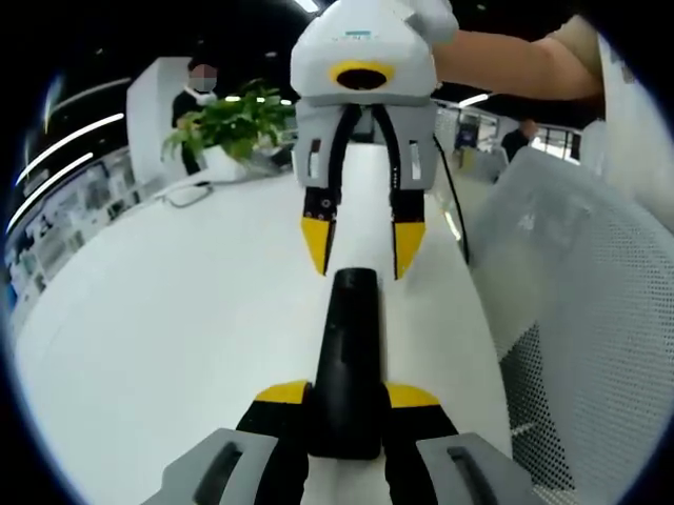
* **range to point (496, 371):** 0.124 m
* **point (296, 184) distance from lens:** 0.496 m
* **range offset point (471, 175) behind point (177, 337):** 3.432 m
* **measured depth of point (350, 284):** 0.176 m
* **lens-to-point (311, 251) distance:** 0.169 m
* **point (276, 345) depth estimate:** 0.153 m
